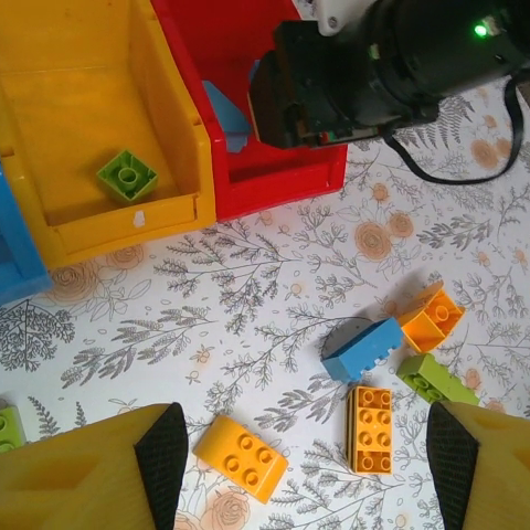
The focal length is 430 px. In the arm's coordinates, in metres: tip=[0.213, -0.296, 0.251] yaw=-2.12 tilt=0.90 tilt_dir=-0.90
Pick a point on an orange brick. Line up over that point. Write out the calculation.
Orange brick: pixel (240, 458)
Where the gripper would land: (169, 432)
Offset right in the image ~ 0.046 m
Offset up in the image ~ -0.018 m
Image right, in the arm's axes = (cos(yaw), sin(yaw)) = (cos(-2.12), sin(-2.12)) = (-0.522, -0.853)
Image up, in the arm's axes = (-sin(yaw), cos(yaw)) = (0.853, -0.522)
Move = offset right * image right + offset up * image up = 0.046 * (-0.522, -0.853) + (-0.018) * (0.853, -0.522) = (-0.039, -0.030) m
New position = tip + move = (0.213, -0.296) + (-0.039, -0.030) = (0.174, -0.326) m
Length of the move = sqrt((-0.039)**2 + (-0.030)**2) = 0.049 m
Lined up already (within 0.02 m)? 0.049 >= 0.02, so no
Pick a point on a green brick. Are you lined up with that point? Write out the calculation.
Green brick: pixel (127, 175)
Where the gripper would land: (169, 432)
Offset right in the image ~ -0.050 m
Offset up in the image ~ 0.180 m
Image right, in the arm's axes = (cos(yaw), sin(yaw)) = (cos(-2.12), sin(-2.12)) = (-0.522, -0.853)
Image up, in the arm's axes = (-sin(yaw), cos(yaw)) = (0.853, -0.522)
Move = offset right * image right + offset up * image up = -0.050 * (-0.522, -0.853) + 0.180 * (0.853, -0.522) = (0.180, -0.051) m
New position = tip + move = (0.213, -0.296) + (0.180, -0.051) = (0.393, -0.347) m
Length of the move = sqrt(0.180**2 + (-0.051)**2) = 0.187 m
Lined up (within 0.02 m)? 0.187 >= 0.02, so no
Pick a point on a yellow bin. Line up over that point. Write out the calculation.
Yellow bin: pixel (63, 99)
Where the gripper would land: (169, 432)
Offset right in the image ~ -0.107 m
Offset up in the image ~ 0.245 m
Image right, in the arm's axes = (cos(yaw), sin(yaw)) = (cos(-2.12), sin(-2.12)) = (-0.522, -0.853)
Image up, in the arm's axes = (-sin(yaw), cos(yaw)) = (0.853, -0.522)
Move = offset right * image right + offset up * image up = -0.107 * (-0.522, -0.853) + 0.245 * (0.853, -0.522) = (0.265, -0.037) m
New position = tip + move = (0.213, -0.296) + (0.265, -0.037) = (0.478, -0.333) m
Length of the move = sqrt(0.265**2 + (-0.037)**2) = 0.268 m
Lined up already (within 0.02 m)? 0.268 >= 0.02, so no
